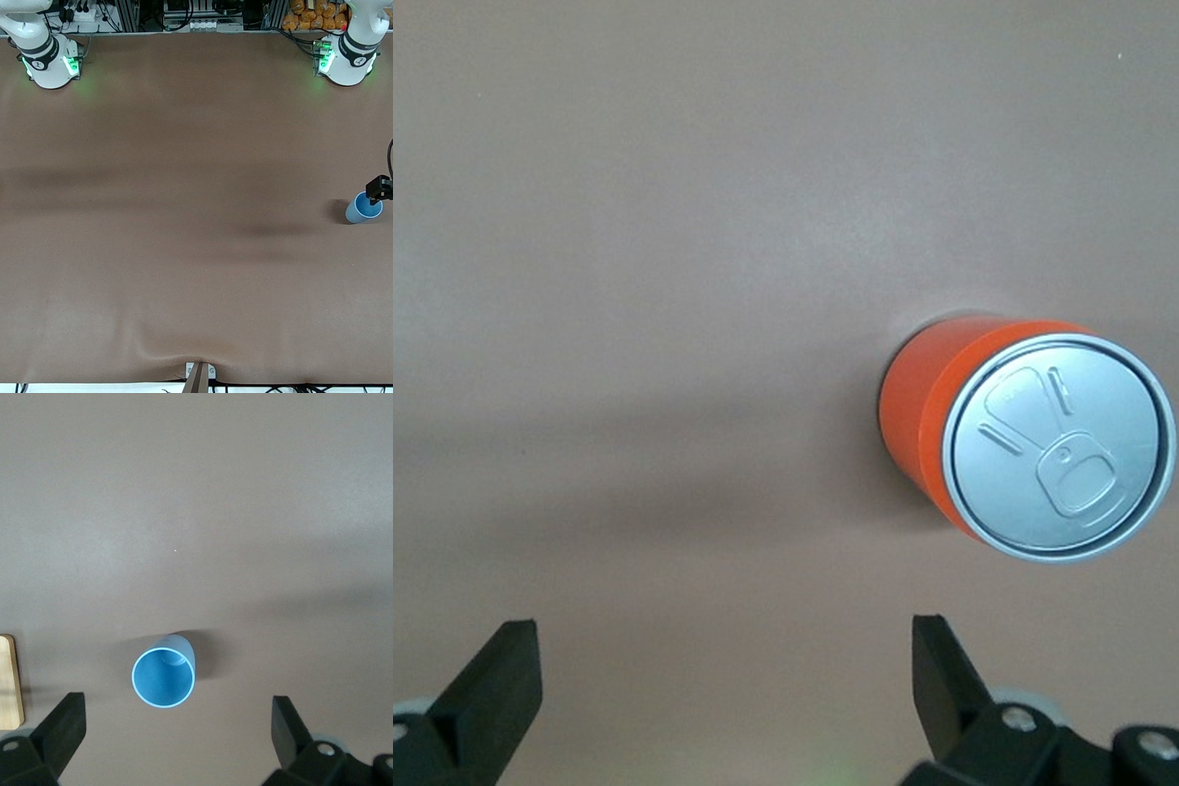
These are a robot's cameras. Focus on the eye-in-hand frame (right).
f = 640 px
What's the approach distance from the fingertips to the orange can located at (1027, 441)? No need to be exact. The forward distance from the fingertips along the gripper's pointing direction to the orange can located at (1027, 441) is 0.27 m.
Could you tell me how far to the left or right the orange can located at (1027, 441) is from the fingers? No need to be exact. In the left-right direction, the orange can located at (1027, 441) is displaced from the claw by 0.19 m to the right.
